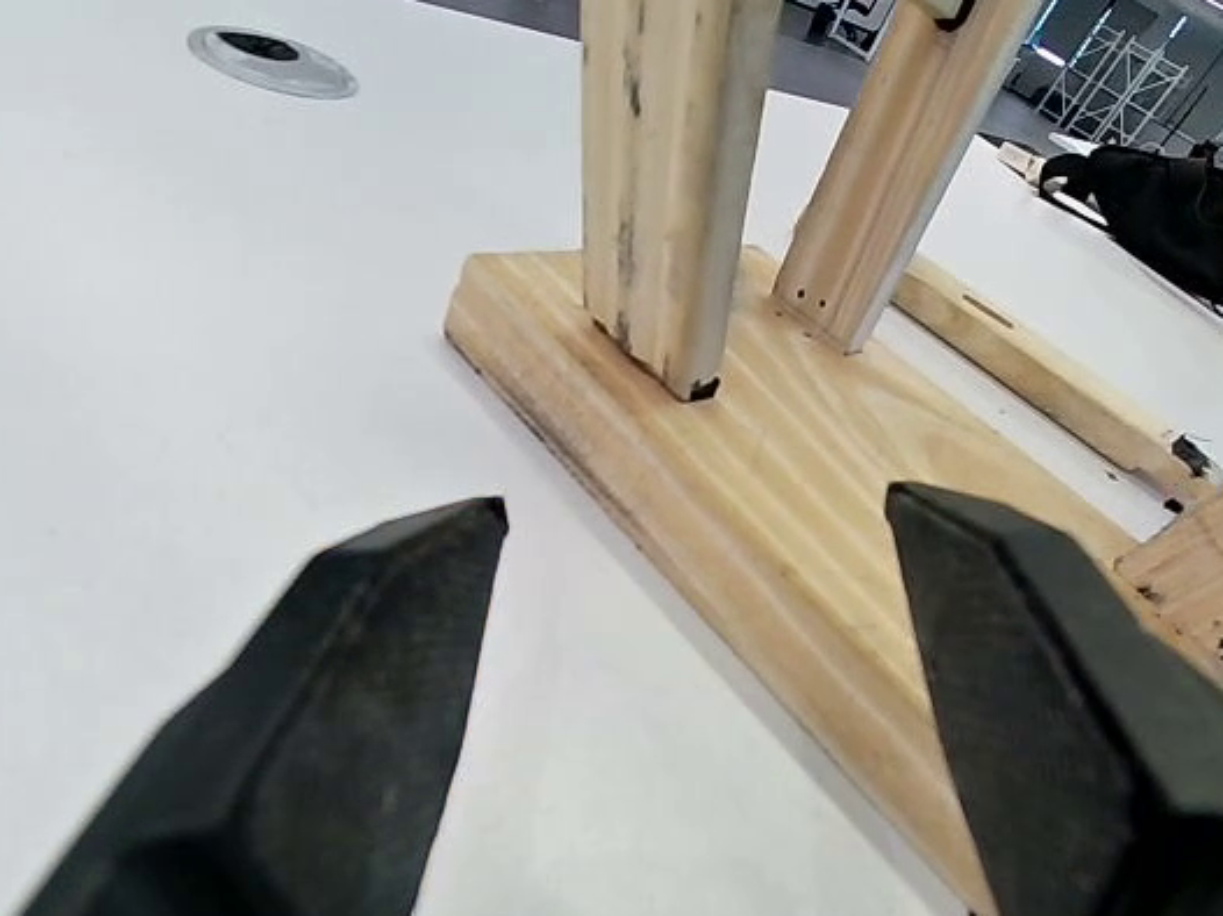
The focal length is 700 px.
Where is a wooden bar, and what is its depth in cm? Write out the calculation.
Position in the image: (933, 80)
Opposite edges: (870, 70), (976, 123)
Size in pixels = √((976 − 870)² + (123 − 70)²) = 119 px
True size ≈ 3.7 cm
Distance = focal length × true size / size in pixels = 700 × 3.7 / 119 = 21.8 cm
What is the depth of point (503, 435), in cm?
19.1
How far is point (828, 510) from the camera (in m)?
0.176
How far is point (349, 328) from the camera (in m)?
0.198
